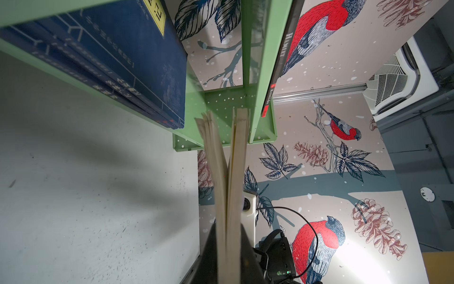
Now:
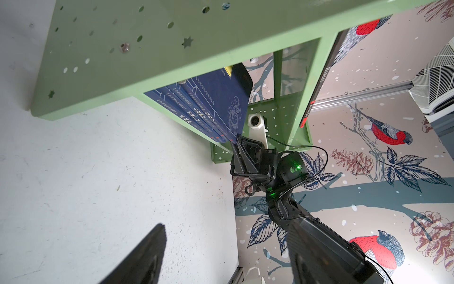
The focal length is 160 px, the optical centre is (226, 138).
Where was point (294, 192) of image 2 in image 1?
[258, 181]
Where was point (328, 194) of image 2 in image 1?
[289, 184]
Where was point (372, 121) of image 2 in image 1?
[331, 117]
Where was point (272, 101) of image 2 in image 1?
[241, 89]
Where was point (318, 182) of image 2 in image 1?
[281, 172]
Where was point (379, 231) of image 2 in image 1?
[328, 217]
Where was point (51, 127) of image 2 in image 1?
out of view
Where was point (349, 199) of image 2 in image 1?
[306, 188]
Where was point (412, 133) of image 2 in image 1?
[361, 131]
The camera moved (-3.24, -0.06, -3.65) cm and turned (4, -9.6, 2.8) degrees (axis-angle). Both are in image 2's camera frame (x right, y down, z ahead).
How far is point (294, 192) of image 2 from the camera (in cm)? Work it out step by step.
In image 1: (258, 181)
Lens distortion: small
Without the rotation = (258, 181) rotated by (-4, 9.6, -2.8) degrees = (291, 193)
Shift in x = 291 − 294 = -3 px, too small to triangulate
Depth by eye ≈ 80.6 cm
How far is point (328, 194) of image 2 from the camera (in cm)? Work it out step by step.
In image 1: (289, 184)
Lens distortion: small
Without the rotation = (289, 184) rotated by (-4, 9.6, -2.8) degrees = (327, 197)
Shift in y = 197 − 194 = 3 px, too small to triangulate
Depth by eye ≈ 75.5 cm
